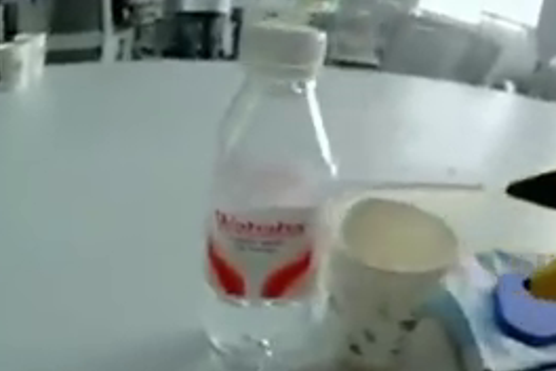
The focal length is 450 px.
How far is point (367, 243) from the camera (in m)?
0.251
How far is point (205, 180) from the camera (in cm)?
42.3
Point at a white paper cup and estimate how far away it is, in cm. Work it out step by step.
Pixel: (394, 254)
Edge pixels: (342, 355), (416, 206)
Size in pixels = sqrt((416 - 342)^2 + (355 - 206)^2) = 166 px
Physical size: about 9.6 cm
Distance = focal length * physical size / size in pixels = 450 * 9.6 / 166 = 26.0 cm
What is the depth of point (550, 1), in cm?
247.1
